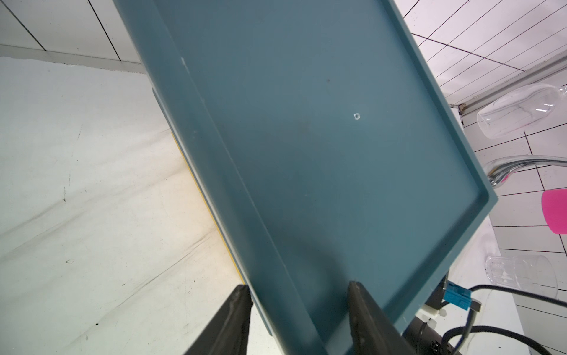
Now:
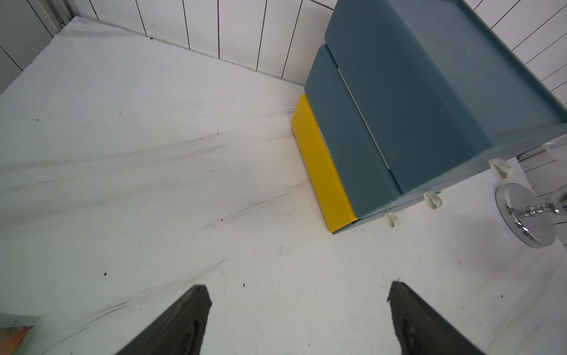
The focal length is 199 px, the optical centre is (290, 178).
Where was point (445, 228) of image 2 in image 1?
hidden
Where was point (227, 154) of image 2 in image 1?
[88, 228]
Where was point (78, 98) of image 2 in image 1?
out of view
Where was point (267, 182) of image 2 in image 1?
[158, 248]
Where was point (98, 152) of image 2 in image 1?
out of view
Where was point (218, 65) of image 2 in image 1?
[40, 70]
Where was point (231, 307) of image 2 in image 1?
out of view
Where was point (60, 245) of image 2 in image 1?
out of view
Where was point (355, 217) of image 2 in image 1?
hidden
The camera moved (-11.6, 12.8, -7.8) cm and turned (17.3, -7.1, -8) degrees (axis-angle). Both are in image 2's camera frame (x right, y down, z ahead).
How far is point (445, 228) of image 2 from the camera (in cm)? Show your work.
In image 1: hidden, so can't triangulate
Estimated depth ≈ 39.3 cm
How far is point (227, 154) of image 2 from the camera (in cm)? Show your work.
In image 1: (88, 228)
Lens distortion: small
Without the rotation = (88, 228) rotated by (-17.3, 7.1, 8) degrees = (107, 260)
Parallax in x = 107 - 227 = -120 px
Pixels from centre = 107 - 290 = -183 px
Depth = (focal length · move right - pixels from centre · move ahead) / parallax = (199 · (-11.6) - (-183) · (-7.8)) / (-120) = (-2308.4 - 1427.4) / (-120) = -3735.8 / (-120) = 31.1 cm
